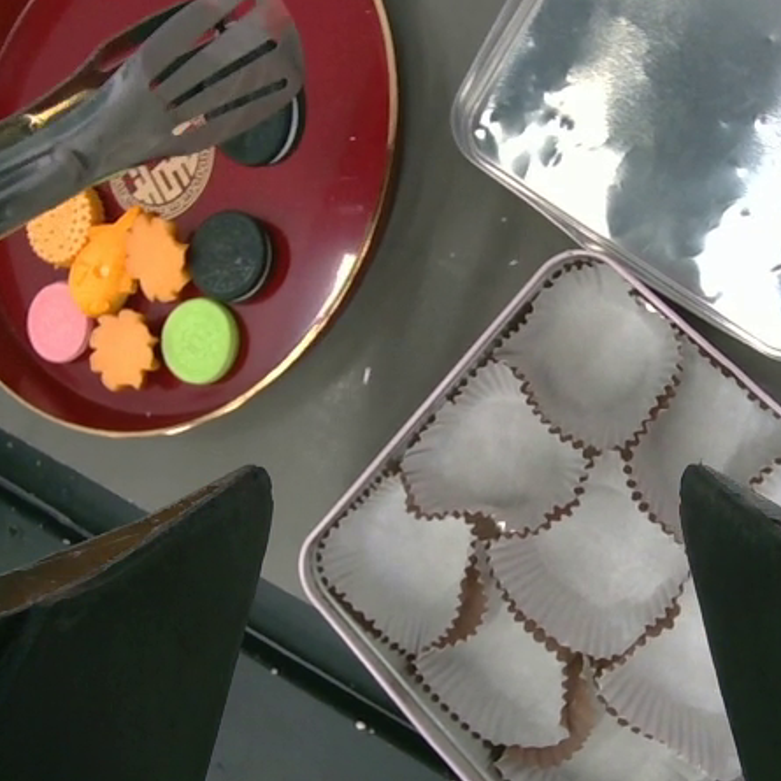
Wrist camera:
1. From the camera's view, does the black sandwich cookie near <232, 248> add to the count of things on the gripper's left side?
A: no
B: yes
B: yes
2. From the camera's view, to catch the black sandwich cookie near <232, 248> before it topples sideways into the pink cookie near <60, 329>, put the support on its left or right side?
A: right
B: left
B: left
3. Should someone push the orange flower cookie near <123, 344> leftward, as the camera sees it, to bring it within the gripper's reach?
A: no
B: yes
A: no
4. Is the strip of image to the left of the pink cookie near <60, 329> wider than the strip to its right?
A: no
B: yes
A: no
